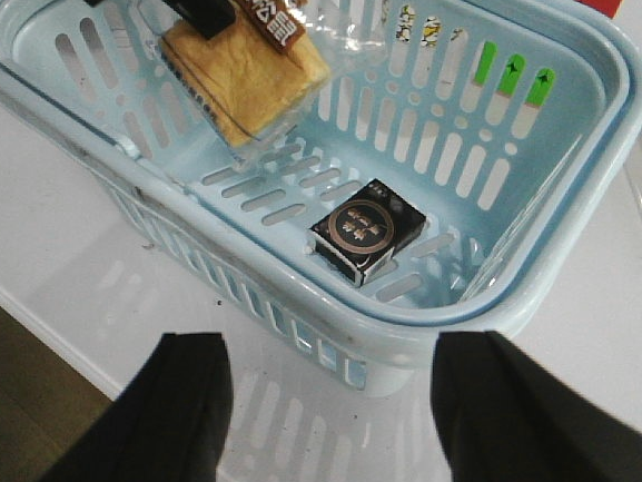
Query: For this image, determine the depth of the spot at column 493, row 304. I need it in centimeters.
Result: It's about 20.3 cm away.
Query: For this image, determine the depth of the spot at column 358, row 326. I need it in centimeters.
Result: It's about 19.7 cm away.
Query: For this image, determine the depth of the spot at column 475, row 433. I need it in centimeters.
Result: It's about 8.2 cm away.
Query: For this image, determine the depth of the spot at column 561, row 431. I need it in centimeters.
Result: It's about 7.5 cm away.
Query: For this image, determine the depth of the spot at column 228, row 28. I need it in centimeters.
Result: It's about 34.1 cm away.
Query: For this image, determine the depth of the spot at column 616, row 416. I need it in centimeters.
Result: It's about 36.8 cm away.
